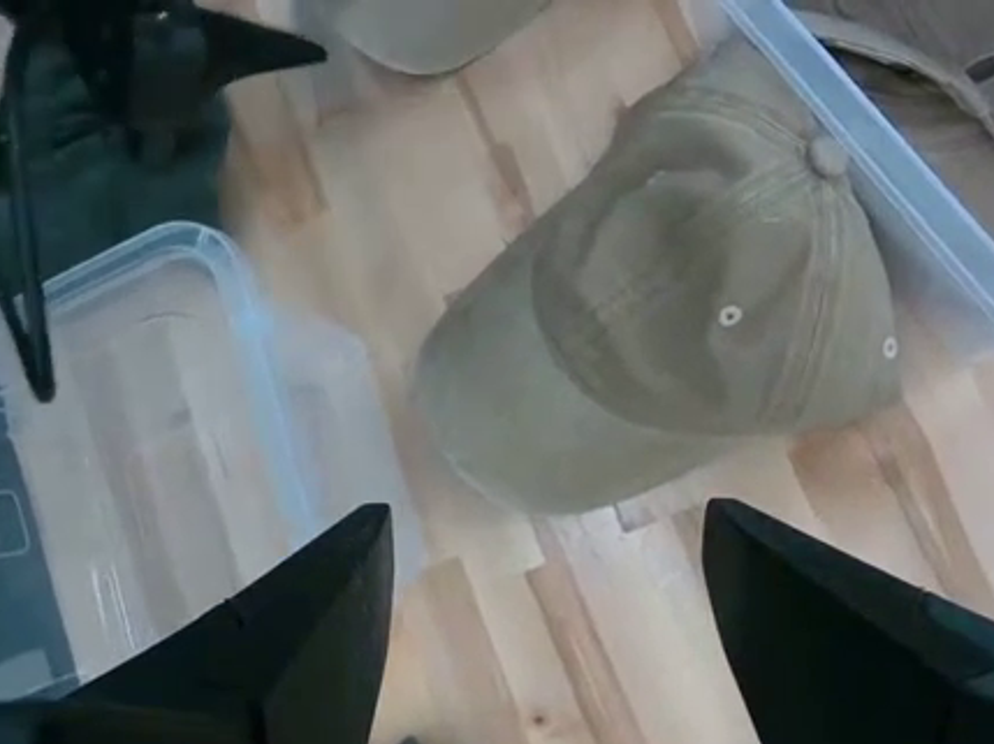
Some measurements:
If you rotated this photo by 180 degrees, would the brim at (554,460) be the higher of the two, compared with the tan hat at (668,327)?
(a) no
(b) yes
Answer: b
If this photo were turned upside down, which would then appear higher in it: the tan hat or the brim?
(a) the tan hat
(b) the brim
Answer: b
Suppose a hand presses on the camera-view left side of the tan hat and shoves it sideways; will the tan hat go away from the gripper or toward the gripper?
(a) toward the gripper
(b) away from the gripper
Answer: b
